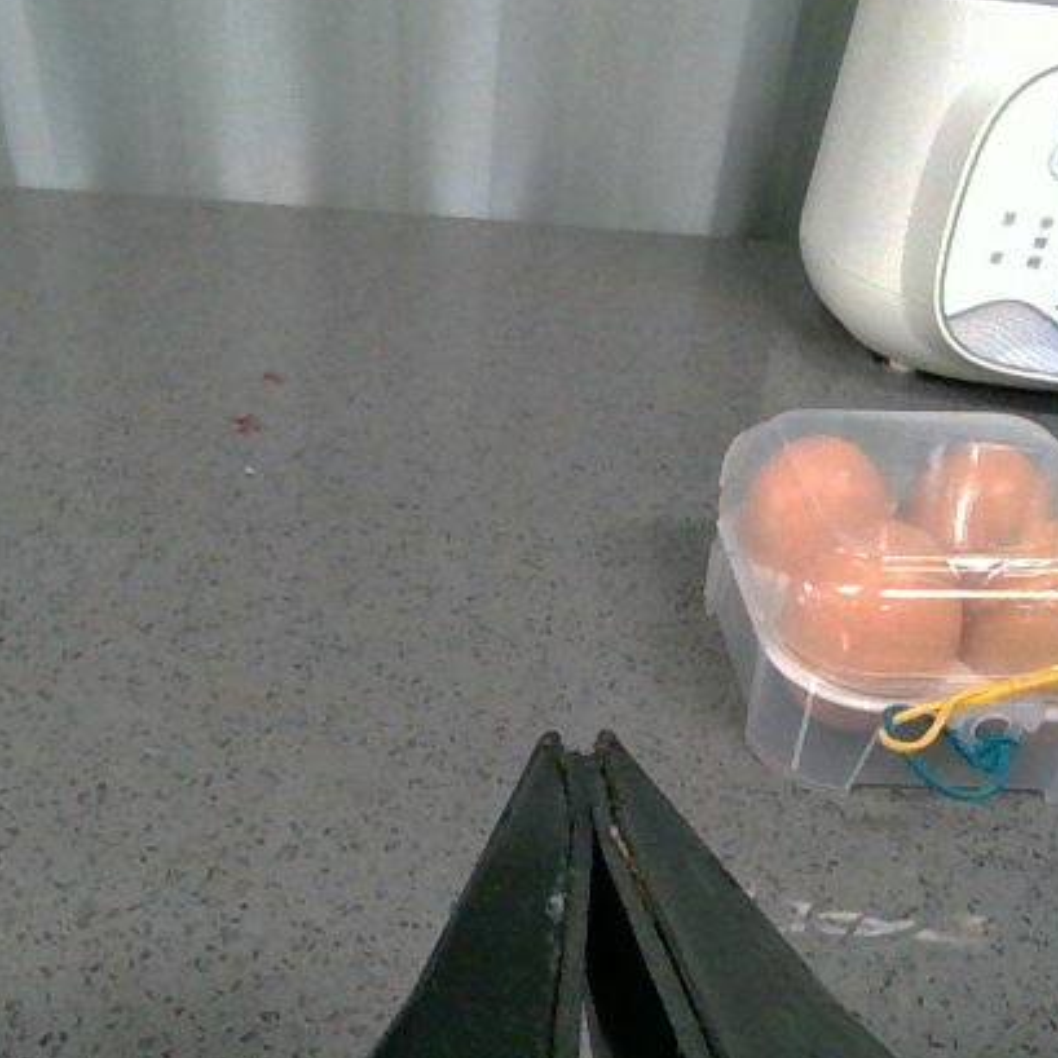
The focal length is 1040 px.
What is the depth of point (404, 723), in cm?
27.1
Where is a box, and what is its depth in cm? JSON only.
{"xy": [917, 562], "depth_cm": 23.8}
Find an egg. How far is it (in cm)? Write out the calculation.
Pixel: (818, 492)
Endpoints: (741, 538), (870, 461)
Size in pixels = √((870 − 741)² + (538 − 461)²) = 150 px
Real size ≈ 4.1 cm
Depth = focal length × real size / size in pixels = 1040 × 4.1 / 150 = 28.4 cm
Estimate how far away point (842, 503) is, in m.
0.261
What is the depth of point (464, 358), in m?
0.500
